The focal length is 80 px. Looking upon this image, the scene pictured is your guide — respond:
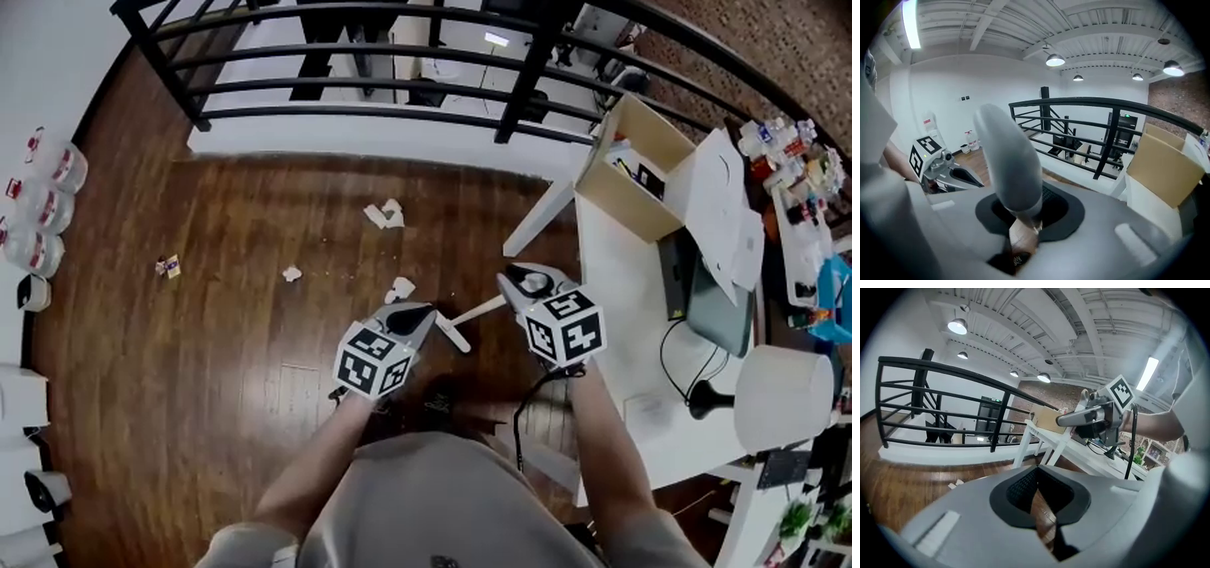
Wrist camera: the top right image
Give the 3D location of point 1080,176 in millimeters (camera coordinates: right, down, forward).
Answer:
(601, 485, 901)

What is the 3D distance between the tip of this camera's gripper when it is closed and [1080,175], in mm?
1093

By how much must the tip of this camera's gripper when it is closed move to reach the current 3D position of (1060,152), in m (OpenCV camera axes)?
(1.258, 0.617, 3.579)

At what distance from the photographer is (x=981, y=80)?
184.6cm

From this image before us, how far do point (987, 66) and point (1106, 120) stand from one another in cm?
617.1

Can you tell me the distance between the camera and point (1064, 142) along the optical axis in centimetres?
366.3

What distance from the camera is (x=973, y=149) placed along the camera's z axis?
2.016 metres

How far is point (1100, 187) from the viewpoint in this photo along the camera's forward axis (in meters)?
0.717

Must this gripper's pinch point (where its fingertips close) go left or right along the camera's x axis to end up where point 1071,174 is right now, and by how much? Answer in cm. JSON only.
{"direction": "right", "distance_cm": 51.1}

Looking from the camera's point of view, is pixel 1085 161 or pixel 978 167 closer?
pixel 978 167

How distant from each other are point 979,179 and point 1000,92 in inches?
112.30

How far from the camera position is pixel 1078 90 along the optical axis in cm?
432.1

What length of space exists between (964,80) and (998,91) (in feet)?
3.401

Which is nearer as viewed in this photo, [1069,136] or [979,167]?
[1069,136]

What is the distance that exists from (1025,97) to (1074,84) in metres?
3.544

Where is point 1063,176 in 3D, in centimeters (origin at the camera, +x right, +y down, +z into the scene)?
(41.4, 52.6, 103.1)

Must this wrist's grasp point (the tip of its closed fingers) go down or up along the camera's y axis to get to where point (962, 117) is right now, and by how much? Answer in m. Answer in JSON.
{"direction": "up", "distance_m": 0.635}

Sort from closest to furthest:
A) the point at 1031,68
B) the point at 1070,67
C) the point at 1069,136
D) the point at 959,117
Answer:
the point at 1069,136 → the point at 959,117 → the point at 1031,68 → the point at 1070,67

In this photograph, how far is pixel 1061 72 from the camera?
446.4 cm

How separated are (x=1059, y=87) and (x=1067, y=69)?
139.6 centimetres

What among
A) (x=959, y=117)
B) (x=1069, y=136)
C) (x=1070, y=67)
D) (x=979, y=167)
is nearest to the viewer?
(x=1069, y=136)

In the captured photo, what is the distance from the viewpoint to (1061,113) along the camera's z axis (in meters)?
5.106

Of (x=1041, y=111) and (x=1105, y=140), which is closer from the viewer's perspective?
(x=1041, y=111)

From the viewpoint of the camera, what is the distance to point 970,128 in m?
2.028

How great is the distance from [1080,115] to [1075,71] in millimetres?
2757

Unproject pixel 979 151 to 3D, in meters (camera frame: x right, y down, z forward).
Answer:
(-1.408, 0.355, 1.957)

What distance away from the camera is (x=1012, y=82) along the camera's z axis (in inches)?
99.52
